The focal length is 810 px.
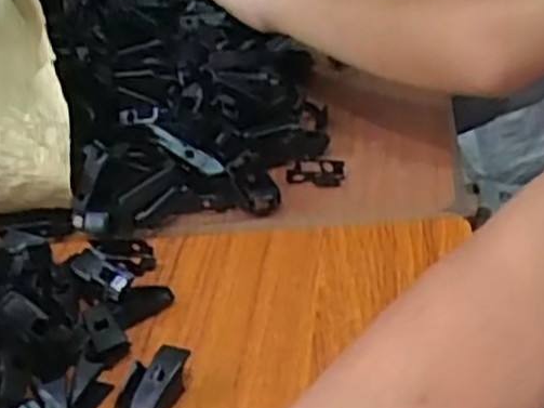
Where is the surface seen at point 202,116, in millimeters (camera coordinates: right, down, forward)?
(-51, -64, 602)

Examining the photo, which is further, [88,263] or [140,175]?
[140,175]

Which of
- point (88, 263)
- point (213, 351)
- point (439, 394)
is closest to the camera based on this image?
point (439, 394)

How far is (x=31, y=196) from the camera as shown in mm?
570

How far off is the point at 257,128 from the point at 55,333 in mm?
237

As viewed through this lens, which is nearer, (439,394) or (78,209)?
(439,394)

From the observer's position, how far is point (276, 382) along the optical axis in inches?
16.45

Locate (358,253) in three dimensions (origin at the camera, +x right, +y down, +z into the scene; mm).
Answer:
(53, 30, 493)

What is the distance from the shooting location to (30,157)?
0.558 meters

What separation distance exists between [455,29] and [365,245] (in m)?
0.168

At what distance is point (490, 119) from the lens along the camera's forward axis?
774 mm

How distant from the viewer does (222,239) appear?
53.3 cm

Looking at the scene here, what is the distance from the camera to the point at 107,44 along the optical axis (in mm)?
701

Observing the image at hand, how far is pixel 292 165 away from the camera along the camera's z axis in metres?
0.591

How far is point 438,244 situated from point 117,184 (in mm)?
228

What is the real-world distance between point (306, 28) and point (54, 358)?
349 mm

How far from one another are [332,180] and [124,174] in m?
0.147

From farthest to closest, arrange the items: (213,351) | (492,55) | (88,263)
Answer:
(492,55) → (88,263) → (213,351)

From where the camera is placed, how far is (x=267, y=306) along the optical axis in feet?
1.542

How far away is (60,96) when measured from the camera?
1.977 feet

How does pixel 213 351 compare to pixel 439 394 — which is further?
pixel 213 351

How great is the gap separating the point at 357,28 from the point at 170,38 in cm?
16.6

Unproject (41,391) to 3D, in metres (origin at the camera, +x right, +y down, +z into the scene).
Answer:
(-0.118, 0.096, 0.418)
